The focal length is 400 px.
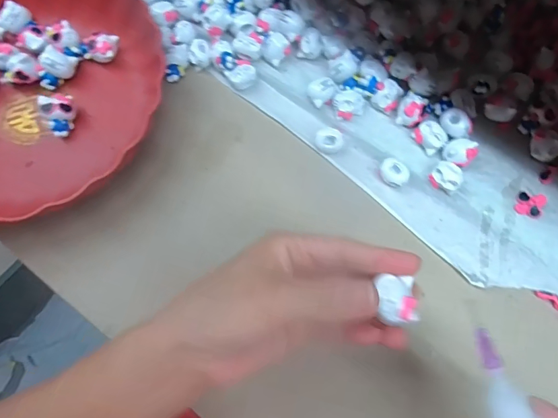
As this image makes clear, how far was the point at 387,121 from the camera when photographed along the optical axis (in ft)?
1.135

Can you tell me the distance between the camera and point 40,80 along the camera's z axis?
1.258 ft

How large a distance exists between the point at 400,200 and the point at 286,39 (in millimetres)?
172

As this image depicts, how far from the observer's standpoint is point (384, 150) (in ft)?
1.133

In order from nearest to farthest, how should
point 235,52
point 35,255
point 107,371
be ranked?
point 107,371 → point 35,255 → point 235,52

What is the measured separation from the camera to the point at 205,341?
202 millimetres

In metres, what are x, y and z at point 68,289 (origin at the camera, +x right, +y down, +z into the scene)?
(-0.160, 0.062, 0.331)

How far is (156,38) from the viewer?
0.349 metres

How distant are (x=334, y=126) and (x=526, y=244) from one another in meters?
0.187

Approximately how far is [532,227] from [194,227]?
0.278 meters

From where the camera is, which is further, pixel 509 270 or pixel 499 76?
pixel 499 76

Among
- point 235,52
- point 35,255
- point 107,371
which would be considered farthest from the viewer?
point 235,52

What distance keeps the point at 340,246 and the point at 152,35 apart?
25.5 cm

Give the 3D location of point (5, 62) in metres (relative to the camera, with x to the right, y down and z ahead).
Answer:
(-0.233, -0.126, 0.378)

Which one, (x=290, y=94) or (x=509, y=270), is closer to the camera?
(x=509, y=270)

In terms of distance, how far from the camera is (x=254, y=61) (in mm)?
371

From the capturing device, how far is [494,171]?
322mm

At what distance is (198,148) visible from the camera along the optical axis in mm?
359

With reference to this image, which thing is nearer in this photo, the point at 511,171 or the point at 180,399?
the point at 180,399

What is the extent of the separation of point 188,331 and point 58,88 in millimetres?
290

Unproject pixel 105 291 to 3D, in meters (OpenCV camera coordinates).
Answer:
(-0.133, 0.064, 0.332)

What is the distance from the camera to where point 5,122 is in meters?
0.379

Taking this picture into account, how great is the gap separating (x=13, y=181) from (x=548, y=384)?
45.3cm
